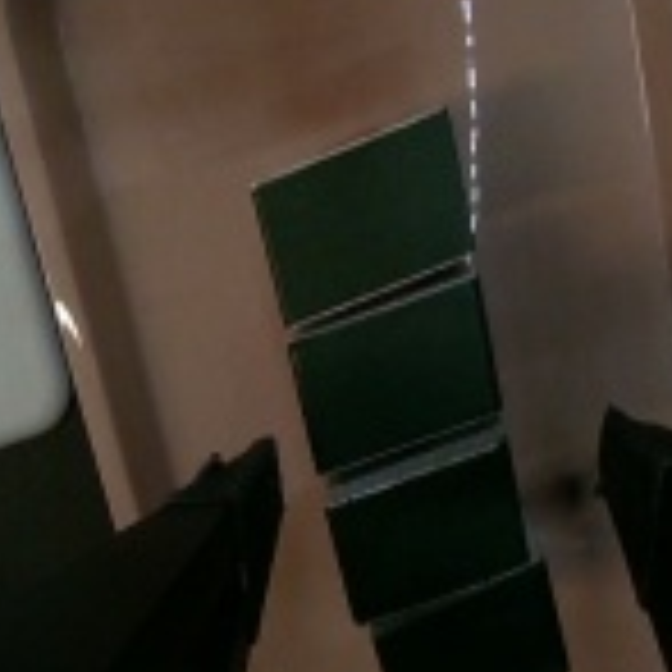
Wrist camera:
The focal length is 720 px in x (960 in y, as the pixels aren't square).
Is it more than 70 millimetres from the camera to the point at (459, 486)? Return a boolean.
true
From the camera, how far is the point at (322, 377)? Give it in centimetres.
about 14.0 centimetres
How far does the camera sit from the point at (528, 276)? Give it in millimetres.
about 176 millimetres
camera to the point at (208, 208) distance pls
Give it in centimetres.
about 17.7 centimetres
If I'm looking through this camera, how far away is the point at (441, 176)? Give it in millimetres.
about 136 millimetres
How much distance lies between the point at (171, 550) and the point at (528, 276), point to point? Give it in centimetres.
about 10.9 centimetres
